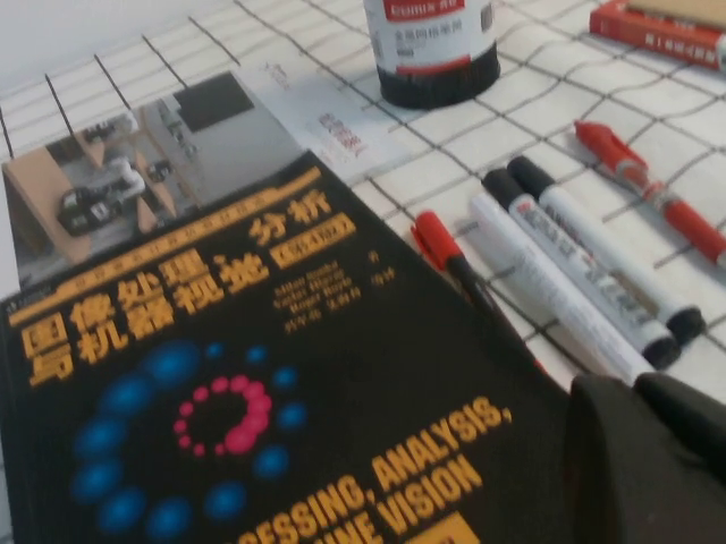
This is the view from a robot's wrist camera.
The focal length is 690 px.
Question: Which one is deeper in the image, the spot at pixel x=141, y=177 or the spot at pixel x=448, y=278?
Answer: The spot at pixel x=141, y=177.

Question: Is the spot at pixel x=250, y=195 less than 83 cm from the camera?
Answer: Yep.

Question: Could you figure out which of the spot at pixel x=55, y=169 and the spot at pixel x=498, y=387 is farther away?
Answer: The spot at pixel x=55, y=169.

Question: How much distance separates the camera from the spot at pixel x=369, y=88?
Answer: 50.8 cm.

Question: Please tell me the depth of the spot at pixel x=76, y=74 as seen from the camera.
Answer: 65.4 cm.

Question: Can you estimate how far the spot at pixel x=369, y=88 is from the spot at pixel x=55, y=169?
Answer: 24.1 cm.

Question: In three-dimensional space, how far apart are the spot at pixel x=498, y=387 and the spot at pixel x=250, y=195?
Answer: 18.8 cm.

